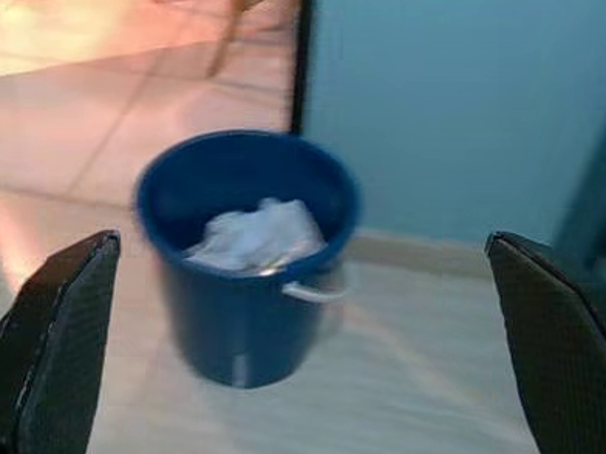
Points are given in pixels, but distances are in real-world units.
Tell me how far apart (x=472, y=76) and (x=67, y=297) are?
2.953 feet

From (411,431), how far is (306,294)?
0.265 metres

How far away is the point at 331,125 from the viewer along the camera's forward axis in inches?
39.78

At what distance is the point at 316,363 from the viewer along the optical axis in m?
0.980

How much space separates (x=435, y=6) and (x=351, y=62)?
14.2 centimetres

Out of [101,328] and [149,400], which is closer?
[101,328]

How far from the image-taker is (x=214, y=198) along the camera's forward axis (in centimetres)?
99.0

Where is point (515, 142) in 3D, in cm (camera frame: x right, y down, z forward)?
(31.7, -12.8, 97.6)

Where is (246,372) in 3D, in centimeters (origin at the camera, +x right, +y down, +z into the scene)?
(-8.3, 20.8, 91.9)

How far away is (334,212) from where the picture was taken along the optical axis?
36.84 inches

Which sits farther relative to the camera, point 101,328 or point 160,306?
point 160,306

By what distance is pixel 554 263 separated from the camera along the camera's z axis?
3.82 inches

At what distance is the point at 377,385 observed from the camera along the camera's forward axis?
3.171 ft

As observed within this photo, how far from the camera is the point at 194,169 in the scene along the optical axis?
0.923 m

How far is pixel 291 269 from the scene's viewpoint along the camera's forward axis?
2.554 ft

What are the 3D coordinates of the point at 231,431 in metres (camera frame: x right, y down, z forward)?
(-0.101, 0.282, 0.893)

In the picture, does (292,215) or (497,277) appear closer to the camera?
(497,277)

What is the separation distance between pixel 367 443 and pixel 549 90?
0.554 m

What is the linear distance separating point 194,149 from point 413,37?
1.142ft

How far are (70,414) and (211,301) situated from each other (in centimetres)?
74.9

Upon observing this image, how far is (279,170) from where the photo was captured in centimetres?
98.2
